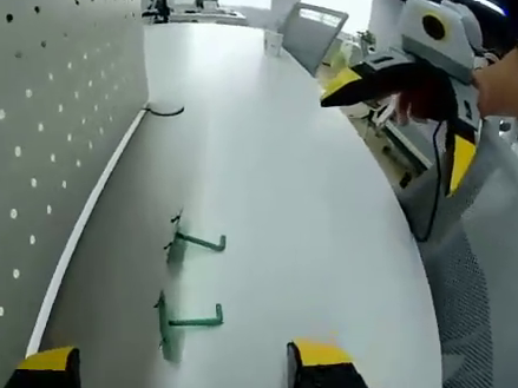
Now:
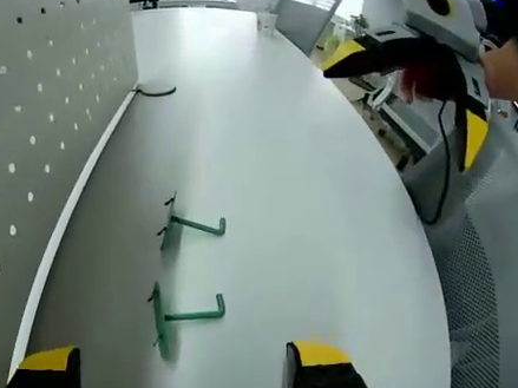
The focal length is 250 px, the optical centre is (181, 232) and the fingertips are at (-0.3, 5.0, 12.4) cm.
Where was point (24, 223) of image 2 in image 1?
[42, 234]
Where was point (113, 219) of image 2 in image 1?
[123, 234]
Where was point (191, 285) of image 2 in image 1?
[194, 295]
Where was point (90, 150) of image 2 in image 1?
[102, 168]
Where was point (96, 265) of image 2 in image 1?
[106, 275]
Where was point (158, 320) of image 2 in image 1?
[162, 324]
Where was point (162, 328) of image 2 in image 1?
[166, 332]
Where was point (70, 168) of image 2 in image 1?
[83, 184]
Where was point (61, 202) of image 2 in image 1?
[75, 217]
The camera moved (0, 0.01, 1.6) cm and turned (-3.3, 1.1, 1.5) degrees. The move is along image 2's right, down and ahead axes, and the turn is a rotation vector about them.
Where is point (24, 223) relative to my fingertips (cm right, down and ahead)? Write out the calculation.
In image 1: (42, 234)
Lens distortion: too large to triangulate
Depth ≈ 13.5 cm
Right of the camera ≈ -9.9 cm
Down from the camera ≈ -0.6 cm
Offset = (right, down, depth) − fingertips = (-9.9, -0.6, 13.5) − (-0.3, 5.0, 12.4) = (-9.6, -5.6, 1.1) cm
Would closing now pinch that exact spot? no
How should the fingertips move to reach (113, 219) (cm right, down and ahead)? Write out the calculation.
In image 1: (123, 234)
Lens distortion: small
Corrected for the turn = (123, 234) rotated by (3.3, -1.1, -1.5) degrees = (118, 221)
Shift in x = 118 − 113 = 5 px, too small to triangulate
Depth ≈ 18.7 cm
Right of the camera = (x − centre x) × depth ÷ focal length = (113 − 181) × 18.7 ÷ 250 = -5.1 cm
Down from the camera = (y − centre y) × depth ÷ focal length = (219 − 232) × 18.7 ÷ 250 = -1.0 cm
Offset = (right, down, depth) − fingertips = (-5.1, -1.0, 18.7) − (-0.3, 5.0, 12.4) = (-4.8, -6.0, 6.3) cm
Would closing now pinch that exact spot? no
